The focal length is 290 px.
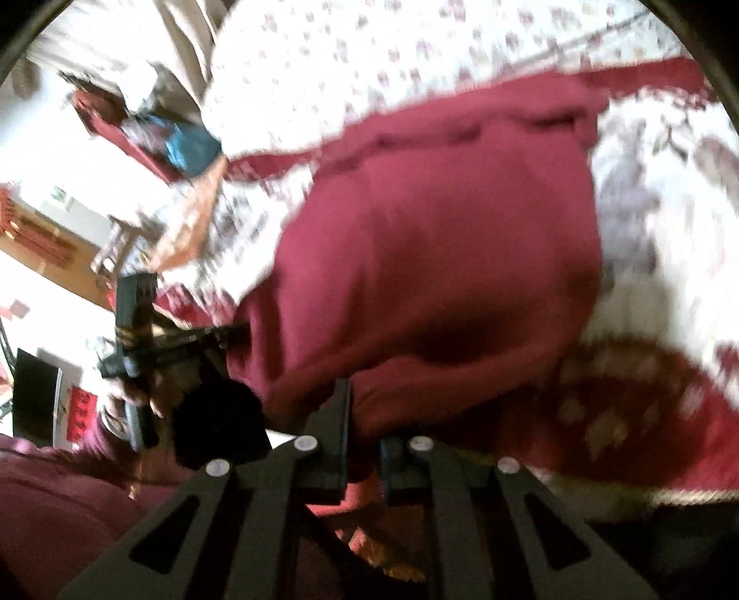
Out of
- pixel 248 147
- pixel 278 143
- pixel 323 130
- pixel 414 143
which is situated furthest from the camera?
pixel 248 147

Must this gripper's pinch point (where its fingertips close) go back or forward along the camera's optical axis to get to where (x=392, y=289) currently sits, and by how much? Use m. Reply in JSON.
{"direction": "forward", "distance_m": 0.077}

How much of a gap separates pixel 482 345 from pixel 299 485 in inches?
4.31

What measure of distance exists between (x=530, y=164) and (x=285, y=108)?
657mm

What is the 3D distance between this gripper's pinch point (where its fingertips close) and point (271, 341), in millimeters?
169

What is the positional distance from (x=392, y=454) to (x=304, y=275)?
0.234 meters

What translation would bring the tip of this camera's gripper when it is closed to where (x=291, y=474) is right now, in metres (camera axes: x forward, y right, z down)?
(-0.066, -0.018, 0.004)

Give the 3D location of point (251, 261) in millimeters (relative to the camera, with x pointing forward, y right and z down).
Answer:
(438, -175, -90)

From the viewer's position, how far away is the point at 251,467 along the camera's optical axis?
6.8 cm

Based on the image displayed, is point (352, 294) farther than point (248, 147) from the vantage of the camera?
No

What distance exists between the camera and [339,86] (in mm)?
453

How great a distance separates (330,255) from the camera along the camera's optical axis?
26.9 centimetres

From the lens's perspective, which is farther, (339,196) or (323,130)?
(323,130)

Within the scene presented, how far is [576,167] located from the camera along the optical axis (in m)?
0.135

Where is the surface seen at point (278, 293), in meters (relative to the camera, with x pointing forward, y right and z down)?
(0.304, -0.086, -0.024)

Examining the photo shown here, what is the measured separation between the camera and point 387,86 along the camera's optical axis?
15.93 inches

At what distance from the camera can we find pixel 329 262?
0.265 meters

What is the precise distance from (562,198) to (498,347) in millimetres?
118

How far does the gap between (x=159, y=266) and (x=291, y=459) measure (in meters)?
0.795

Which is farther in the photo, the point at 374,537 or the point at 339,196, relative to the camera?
the point at 374,537

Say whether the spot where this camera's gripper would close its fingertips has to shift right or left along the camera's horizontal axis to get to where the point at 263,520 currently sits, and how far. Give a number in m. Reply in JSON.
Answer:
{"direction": "left", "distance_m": 0.021}

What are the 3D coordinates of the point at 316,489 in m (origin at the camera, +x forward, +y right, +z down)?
(0.064, -0.011, 0.046)

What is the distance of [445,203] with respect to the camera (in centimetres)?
20.6

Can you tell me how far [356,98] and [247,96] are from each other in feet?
1.347

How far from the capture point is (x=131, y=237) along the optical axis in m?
1.188

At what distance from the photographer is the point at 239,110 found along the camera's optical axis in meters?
0.653

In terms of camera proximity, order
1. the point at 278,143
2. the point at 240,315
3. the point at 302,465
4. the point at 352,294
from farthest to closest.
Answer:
the point at 278,143 > the point at 240,315 > the point at 352,294 > the point at 302,465
